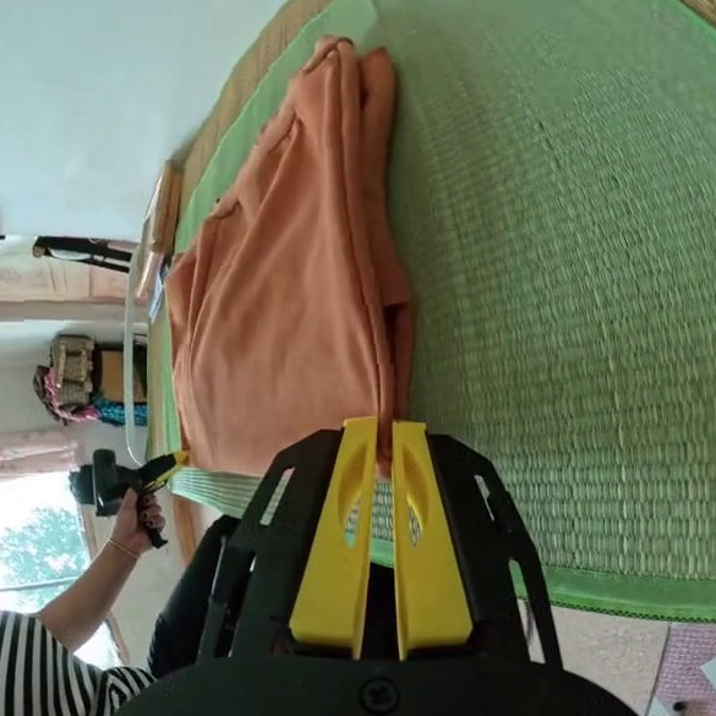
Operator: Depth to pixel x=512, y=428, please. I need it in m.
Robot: Roughly 0.216 m from the viewpoint.
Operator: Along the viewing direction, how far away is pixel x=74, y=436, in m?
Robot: Depth: 3.559 m.
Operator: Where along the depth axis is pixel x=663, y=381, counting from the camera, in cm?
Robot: Close to 14.6 cm.
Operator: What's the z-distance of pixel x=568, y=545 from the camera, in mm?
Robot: I'd estimate 169 mm.
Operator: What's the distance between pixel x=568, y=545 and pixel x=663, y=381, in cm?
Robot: That's roughly 11.7 cm.
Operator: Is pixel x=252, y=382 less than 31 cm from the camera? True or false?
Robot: False
